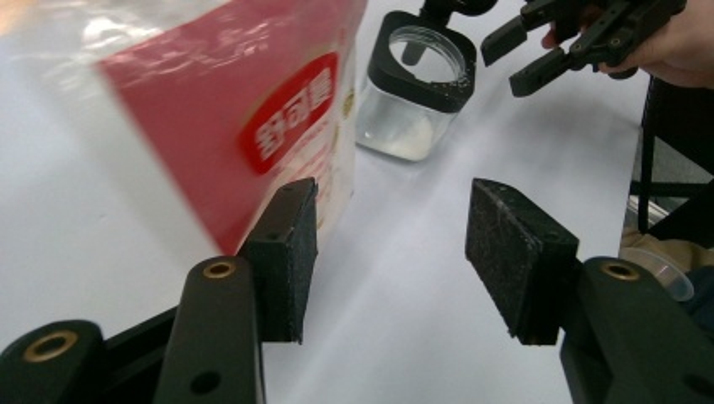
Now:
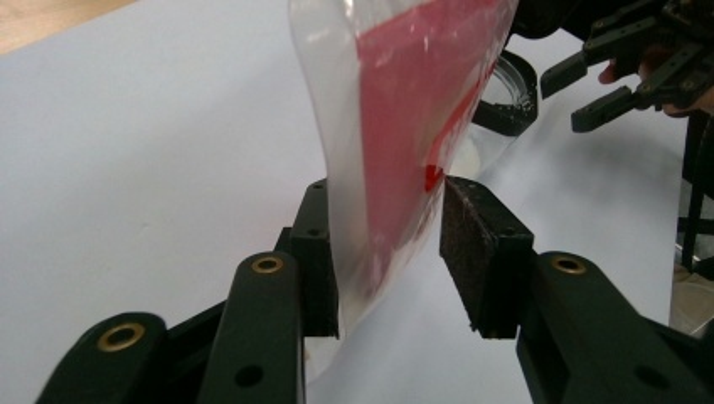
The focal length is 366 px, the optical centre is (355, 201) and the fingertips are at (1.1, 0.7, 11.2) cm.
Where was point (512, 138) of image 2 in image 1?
[453, 115]
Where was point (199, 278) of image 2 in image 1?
[165, 266]
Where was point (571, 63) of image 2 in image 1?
[510, 27]
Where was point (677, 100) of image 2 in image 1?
[607, 58]
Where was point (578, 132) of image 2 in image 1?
[518, 96]
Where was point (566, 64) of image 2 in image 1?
[505, 29]
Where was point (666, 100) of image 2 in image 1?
[597, 58]
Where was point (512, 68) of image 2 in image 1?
[451, 44]
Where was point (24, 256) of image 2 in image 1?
out of view
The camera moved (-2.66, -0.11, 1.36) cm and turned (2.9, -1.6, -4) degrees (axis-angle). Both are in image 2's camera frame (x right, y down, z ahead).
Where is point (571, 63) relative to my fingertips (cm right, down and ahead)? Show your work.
In image 1: (510, 27)
Lens distortion: small
With the camera's turn undone = (510, 27) rotated by (-2.9, 1.6, 4) degrees = (530, 59)
Disparity in x = 530 − 571 = -41 px
Pixels from centre = 530 − 355 = 175 px
Depth = (focal length × move right − pixels from centre × move ahead) / disparity = (366 × (-2.66) − 175 × 1.36) / (-41) = (-973.56 − 238) / (-41) = -1211.56 / (-41) = 29.6 cm
Right of the camera ≈ 17.8 cm
Down from the camera ≈ -11.3 cm
From the fingertips = (right, down, depth) − fingertips = (17.8, -11.3, 29.6) − (1.1, 0.7, 11.2) = (16.7, -12.0, 18.4) cm
Between the fingers? no
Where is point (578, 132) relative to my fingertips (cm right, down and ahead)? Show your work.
In image 1: (518, 96)
Lens distortion: small
With the camera's turn undone = (518, 96) rotated by (-2.9, 1.6, 4) degrees = (535, 126)
Disparity in x = 535 − 578 = -43 px
Pixels from centre = 535 − 355 = 180 px
Depth = (focal length × move right − pixels from centre × move ahead) / disparity = (366 × (-2.66) − 180 × 1.36) / (-43) = (-973.56 − 244.8) / (-43) = -1218.36 / (-43) = 28.3 cm
Right of the camera ≈ 17.4 cm
Down from the camera ≈ -5.4 cm
From the fingertips = (right, down, depth) − fingertips = (17.4, -5.4, 28.3) − (1.1, 0.7, 11.2) = (16.3, -6.1, 17.1) cm
Between the fingers? no
